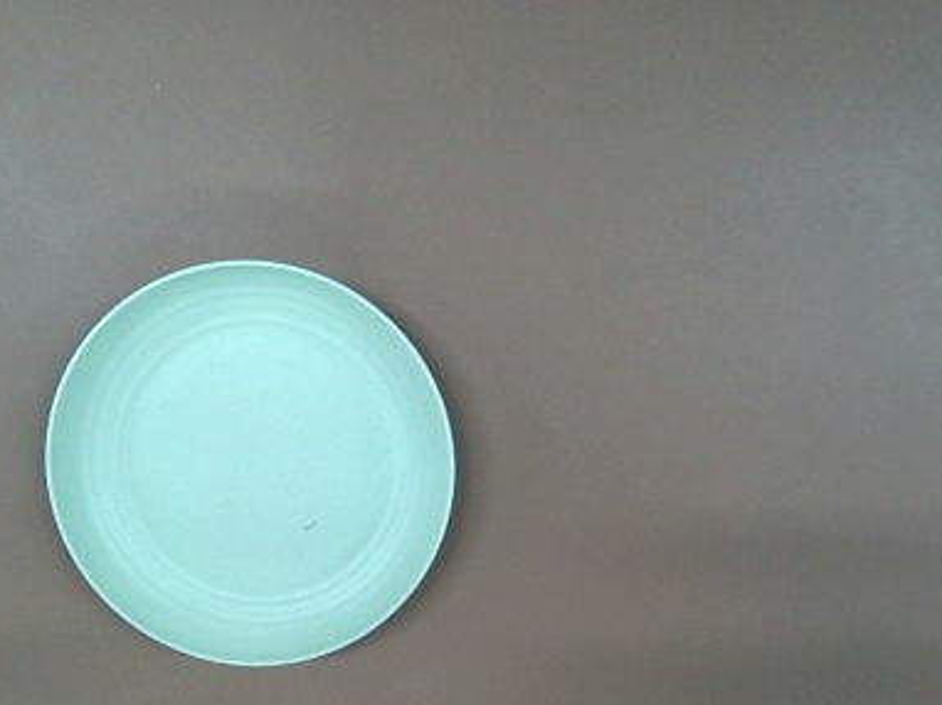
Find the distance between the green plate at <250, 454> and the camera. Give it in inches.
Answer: The green plate at <250, 454> sits about 21.4 inches away.
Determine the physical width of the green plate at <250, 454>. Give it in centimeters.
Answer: That'd be about 22.6 centimeters.
